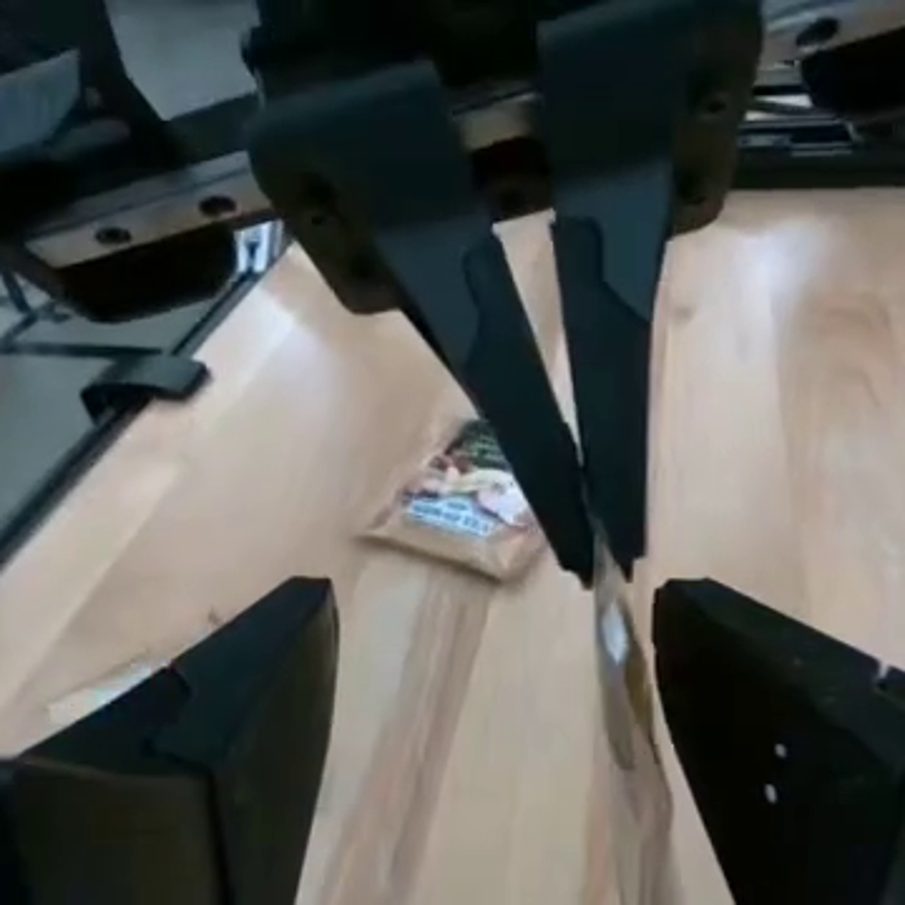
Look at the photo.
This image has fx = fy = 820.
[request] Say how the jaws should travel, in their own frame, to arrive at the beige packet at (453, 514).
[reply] 0.3 centimetres to the right; 6.5 centimetres down; 16.8 centimetres forward.
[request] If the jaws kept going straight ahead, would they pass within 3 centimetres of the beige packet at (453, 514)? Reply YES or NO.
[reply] NO.
